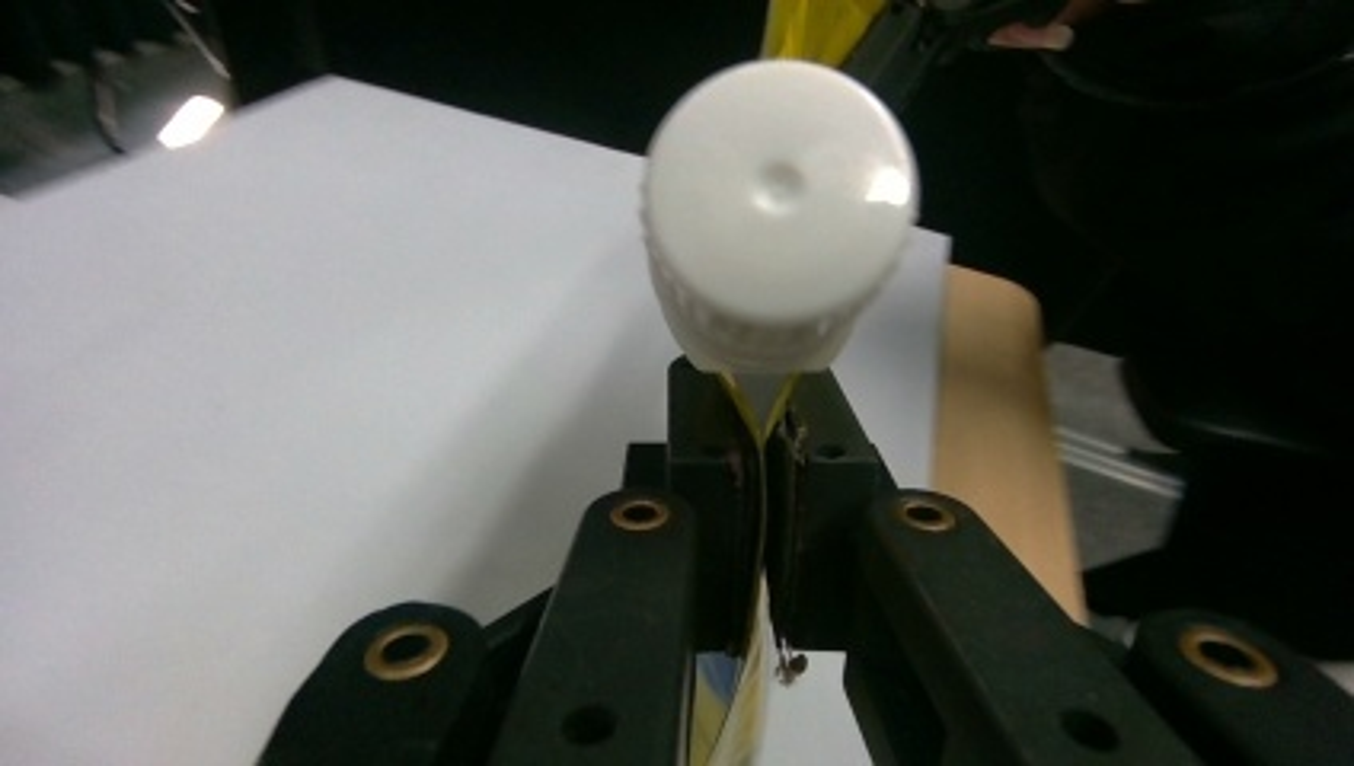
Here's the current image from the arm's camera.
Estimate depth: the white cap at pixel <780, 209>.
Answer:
Close to 6.3 cm.
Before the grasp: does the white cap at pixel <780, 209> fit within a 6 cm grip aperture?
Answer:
Yes
